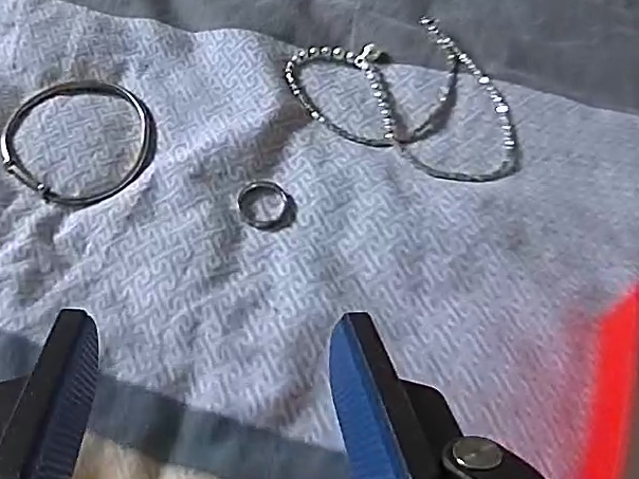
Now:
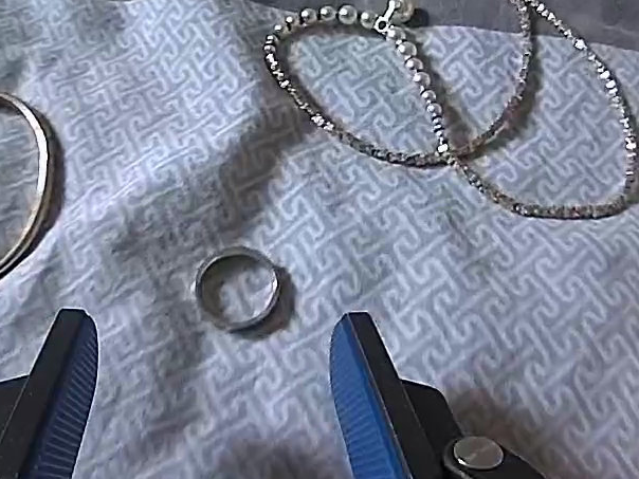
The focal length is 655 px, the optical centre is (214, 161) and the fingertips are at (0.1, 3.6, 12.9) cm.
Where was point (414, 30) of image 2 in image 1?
[379, 65]
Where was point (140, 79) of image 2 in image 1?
[205, 83]
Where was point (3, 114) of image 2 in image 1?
[113, 97]
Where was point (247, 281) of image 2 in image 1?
[268, 200]
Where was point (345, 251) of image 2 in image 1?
[326, 186]
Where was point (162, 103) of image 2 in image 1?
[219, 98]
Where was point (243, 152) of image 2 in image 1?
[270, 129]
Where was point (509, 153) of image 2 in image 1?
[430, 142]
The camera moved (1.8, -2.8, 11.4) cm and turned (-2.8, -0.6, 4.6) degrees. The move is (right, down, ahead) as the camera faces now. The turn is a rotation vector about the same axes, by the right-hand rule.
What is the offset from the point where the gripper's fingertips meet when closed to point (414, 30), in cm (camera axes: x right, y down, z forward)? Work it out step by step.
Match in image 1: (379, 65)
Lens distortion: small
With the camera's turn undone = (379, 65) rotated by (2.8, 0.6, -4.6) degrees = (378, 18)
Disparity in x = 378 − 414 = -36 px
Pixels from centre = 378 − 214 = 164 px
Depth = (focal length × move right − pixels from centre × move ahead) / disparity = (655 × 1.8 − 164 × 11.4) / (-36) = (1179 − 1869.6) / (-36) = -690.6 / (-36) = 19.2 cm
Right of the camera ≈ 6.1 cm
Down from the camera ≈ -4.0 cm
Offset = (right, down, depth) − fingertips = (6.1, -4.0, 19.2) − (0.1, 3.6, 12.9) = (6.0, -7.6, 6.3) cm
Would the fingertips close on that exact spot? no
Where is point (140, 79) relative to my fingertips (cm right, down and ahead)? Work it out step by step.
Match in image 1: (205, 83)
Lens distortion: small
With the camera's turn undone = (205, 83) rotated by (2.8, 0.6, -4.6) degrees = (204, 51)
Disparity in x = 204 − 140 = 64 px
Pixels from centre = 204 − 214 = -10 px
Depth = (focal length × move right − pixels from centre × move ahead) / disparity = (655 × 1.8 − (-10) × 11.4) / 64 = (1179 − (-114)) / 64 = 1293 / 64 = 20.2 cm
Right of the camera = (x − centre x) × depth / focal length = (140 − 214) × 20.2 / 655 = -2.3 cm
Down from the camera = (y − centre y) × depth / focal length = (79 − 161) × 20.2 / 655 = -2.5 cm
Offset = (right, down, depth) − fingertips = (-2.3, -2.5, 20.2) − (0.1, 3.6, 12.9) = (-2.4, -6.1, 7.3) cm
Would the fingertips close on that exact spot? no
